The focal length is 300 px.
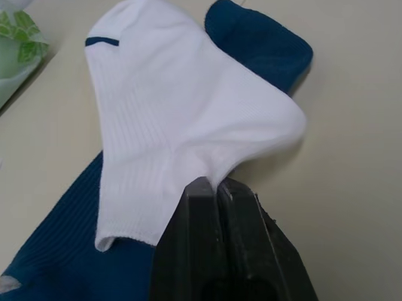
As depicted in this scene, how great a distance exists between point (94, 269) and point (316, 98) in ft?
0.382

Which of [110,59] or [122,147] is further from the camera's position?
[110,59]

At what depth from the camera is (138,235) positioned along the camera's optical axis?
113 mm

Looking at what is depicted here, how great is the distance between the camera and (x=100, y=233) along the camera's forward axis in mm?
120

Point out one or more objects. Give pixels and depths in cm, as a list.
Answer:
- dark navy sock (52, 263): 12.8 cm

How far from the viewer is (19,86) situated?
279mm

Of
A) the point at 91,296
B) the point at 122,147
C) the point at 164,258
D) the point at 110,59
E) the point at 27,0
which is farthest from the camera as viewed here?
the point at 27,0

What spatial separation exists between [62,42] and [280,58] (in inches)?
9.65

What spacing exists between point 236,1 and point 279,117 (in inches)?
4.79

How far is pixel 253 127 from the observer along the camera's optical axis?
0.387 ft

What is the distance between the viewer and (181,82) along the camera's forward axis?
15.8 centimetres

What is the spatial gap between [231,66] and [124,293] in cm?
10.8

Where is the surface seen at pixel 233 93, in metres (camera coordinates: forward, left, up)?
(0.132, -0.014, 0.025)

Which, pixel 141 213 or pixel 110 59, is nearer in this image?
pixel 141 213

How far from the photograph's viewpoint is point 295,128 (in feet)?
0.376

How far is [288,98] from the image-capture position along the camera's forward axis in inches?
4.76

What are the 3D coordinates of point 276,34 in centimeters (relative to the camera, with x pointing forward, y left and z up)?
(15.0, -3.7, 5.7)

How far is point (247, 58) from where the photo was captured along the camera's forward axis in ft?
0.496
